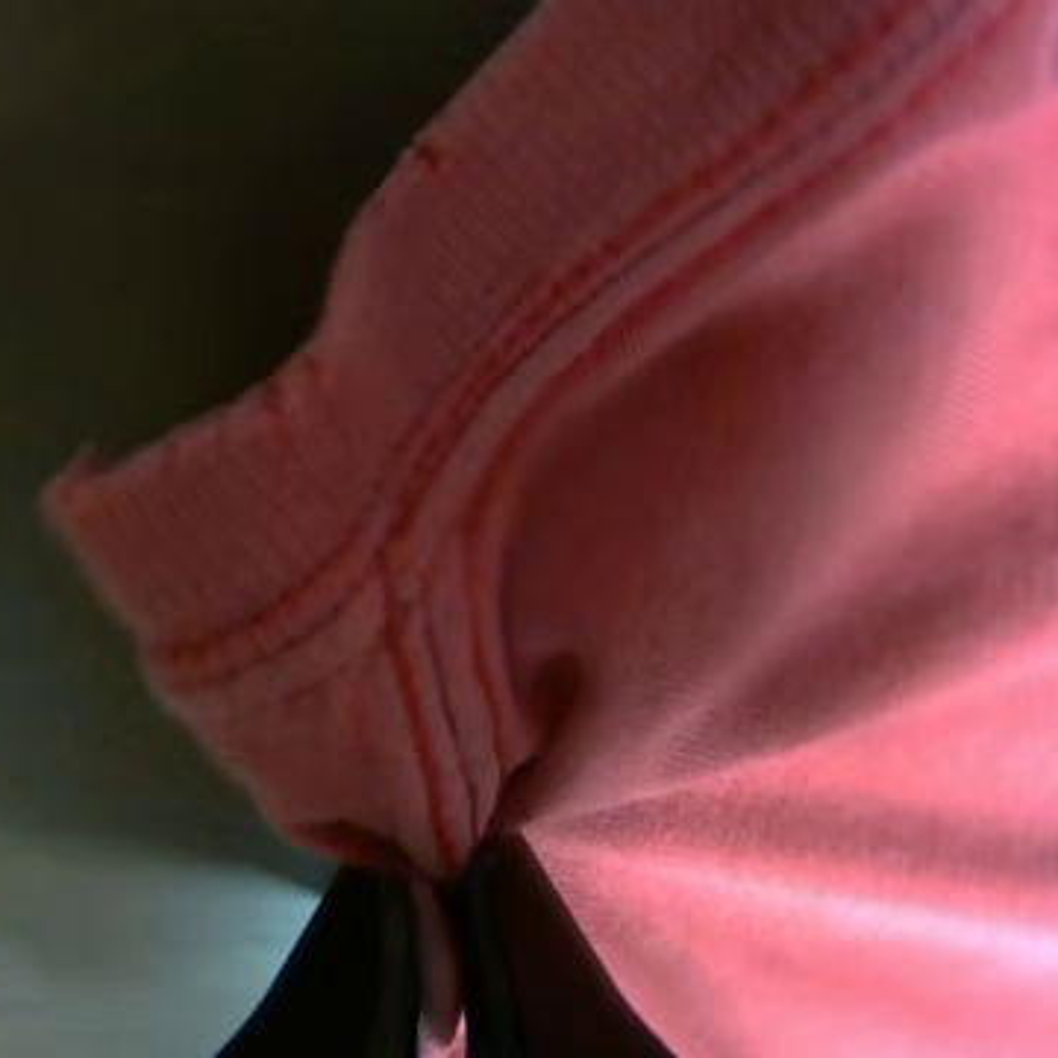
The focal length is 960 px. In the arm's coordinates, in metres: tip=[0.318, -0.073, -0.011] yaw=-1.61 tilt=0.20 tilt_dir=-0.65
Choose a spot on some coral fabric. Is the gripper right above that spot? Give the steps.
Coral fabric: at (762, 545)
Where the gripper would land: (428, 857)
Offset right in the picture ~ 0.031 m
Offset up in the picture ~ 0.033 m
Picture right, in the arm's axes = (cos(yaw), sin(yaw)) = (cos(-1.61), sin(-1.61)) = (-0.039, -0.999)
Picture up, in the arm's axes = (-sin(yaw), cos(yaw)) = (0.999, -0.039)
Move = offset right * picture right + offset up * picture up = 0.031 * (-0.039, -0.999) + 0.033 * (0.999, -0.039) = (0.032, -0.032) m
Goal = tip + move = (0.318, -0.073) + (0.032, -0.032) = (0.350, -0.105) m
Length of the move = sqrt(0.032**2 + (-0.032)**2) = 0.045 m
Lined up (within 0.02 m)? 0.045 >= 0.02, so no
